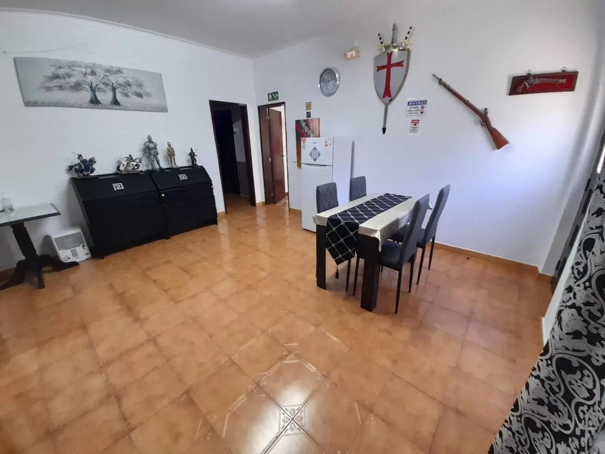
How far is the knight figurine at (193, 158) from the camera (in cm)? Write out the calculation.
Endpoints: (190, 147), (196, 166)
True size ≈ 32.9 cm
Size in pixels = sqrt((196 - 190)^2 + (166 - 147)^2) = 20 px
Focal length ≈ 240 px
Depth = focal length * true size / size in pixels = 240 * 32.9 / 20 = 394.8 cm
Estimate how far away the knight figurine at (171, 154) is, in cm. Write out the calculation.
Endpoints: (168, 141), (174, 167)
True size ≈ 41.5 cm
Size in pixels = sqrt((174 - 168)^2 + (167 - 141)^2) = 27 px
Depth = focal length * true size / size in pixels = 240 * 41.5 / 27 = 368.9 cm
